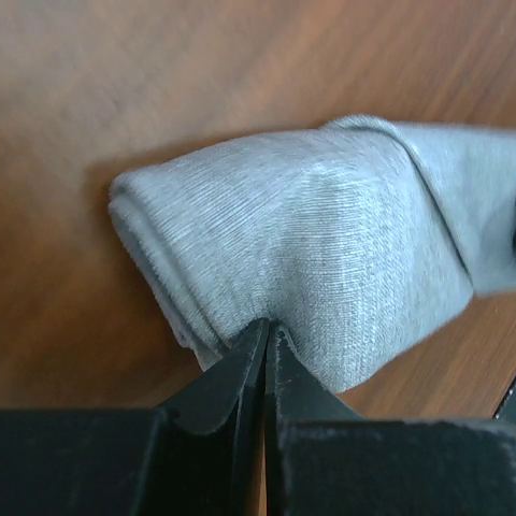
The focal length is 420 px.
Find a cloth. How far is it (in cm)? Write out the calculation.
Location: (356, 230)
Edge pixels: (327, 124), (377, 369)
Span in pixels = √((377 − 327)² + (369 − 124)²) = 250 px
Actual span ≈ 9.1 cm
Distance = focal length × actual span / span in pixels = 420 × 9.1 / 250 = 15.3 cm
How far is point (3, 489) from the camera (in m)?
0.030
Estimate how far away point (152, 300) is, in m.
0.131
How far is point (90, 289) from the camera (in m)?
0.119
